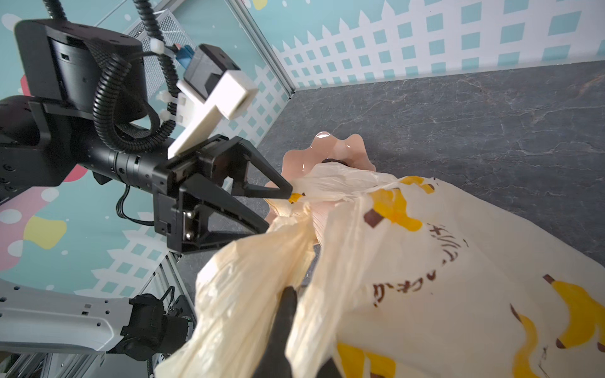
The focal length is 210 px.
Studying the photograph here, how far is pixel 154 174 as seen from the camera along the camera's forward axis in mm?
162

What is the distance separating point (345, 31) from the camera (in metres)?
0.56

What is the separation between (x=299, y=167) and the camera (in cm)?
51.5

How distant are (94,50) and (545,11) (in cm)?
60.1

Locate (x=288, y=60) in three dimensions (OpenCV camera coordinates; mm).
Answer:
(-34, -409, 768)

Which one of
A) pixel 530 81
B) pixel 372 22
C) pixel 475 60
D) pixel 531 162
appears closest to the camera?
pixel 531 162

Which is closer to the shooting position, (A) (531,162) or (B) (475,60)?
(A) (531,162)

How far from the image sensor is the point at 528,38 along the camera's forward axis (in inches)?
14.71

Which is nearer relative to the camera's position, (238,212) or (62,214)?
(238,212)

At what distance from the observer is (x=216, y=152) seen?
0.20 metres

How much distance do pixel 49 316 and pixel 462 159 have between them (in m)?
0.66

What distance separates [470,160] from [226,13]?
0.76 m

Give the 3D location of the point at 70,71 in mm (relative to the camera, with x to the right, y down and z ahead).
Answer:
(-173, -78, 160)

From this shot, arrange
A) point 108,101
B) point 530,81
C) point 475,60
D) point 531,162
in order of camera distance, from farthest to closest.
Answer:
1. point 475,60
2. point 530,81
3. point 531,162
4. point 108,101

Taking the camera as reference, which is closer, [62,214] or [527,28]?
[527,28]

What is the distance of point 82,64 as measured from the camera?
157 mm

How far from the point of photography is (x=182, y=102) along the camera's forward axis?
0.18m

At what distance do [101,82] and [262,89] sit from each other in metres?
0.70

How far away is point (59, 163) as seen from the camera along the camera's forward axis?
0.18m

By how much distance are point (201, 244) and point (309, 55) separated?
2.244 feet

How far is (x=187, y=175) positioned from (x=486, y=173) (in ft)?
1.34

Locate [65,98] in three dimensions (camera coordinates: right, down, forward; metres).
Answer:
(-0.188, -0.063, 0.170)

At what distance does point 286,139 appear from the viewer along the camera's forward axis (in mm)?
676
